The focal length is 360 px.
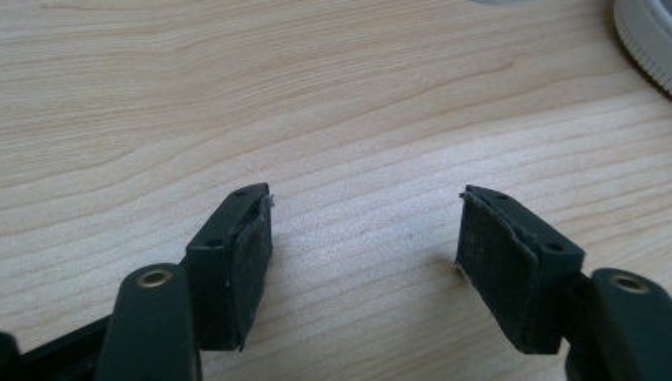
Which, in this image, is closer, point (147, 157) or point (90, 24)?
point (147, 157)

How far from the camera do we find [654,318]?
5.4cm

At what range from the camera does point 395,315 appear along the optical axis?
10.0 cm

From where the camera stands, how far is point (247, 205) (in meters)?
0.08

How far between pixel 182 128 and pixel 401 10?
11.7cm

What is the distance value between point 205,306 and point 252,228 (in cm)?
1.8

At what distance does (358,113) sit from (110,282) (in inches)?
3.86

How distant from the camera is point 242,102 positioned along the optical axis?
0.14m

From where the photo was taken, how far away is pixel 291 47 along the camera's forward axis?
0.509ft

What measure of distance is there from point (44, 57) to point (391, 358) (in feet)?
0.57

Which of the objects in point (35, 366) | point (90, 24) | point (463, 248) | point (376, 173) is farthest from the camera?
point (90, 24)

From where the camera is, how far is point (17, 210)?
109 millimetres

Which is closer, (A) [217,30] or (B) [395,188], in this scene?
(B) [395,188]

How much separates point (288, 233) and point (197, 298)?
46mm

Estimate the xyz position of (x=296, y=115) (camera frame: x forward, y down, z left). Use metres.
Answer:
(0.135, -0.028, 0.015)

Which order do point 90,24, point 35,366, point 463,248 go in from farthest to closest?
1. point 90,24
2. point 463,248
3. point 35,366

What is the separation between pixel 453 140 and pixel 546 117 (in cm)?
4.2

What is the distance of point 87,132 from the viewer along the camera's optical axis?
0.412ft

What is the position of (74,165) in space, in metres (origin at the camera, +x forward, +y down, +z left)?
(0.118, -0.008, 0.088)

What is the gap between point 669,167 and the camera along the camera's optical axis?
132mm

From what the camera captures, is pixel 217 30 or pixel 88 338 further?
pixel 217 30

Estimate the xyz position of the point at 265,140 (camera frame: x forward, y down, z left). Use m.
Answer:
(0.128, -0.018, 0.025)

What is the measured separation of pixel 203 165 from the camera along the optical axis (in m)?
0.12
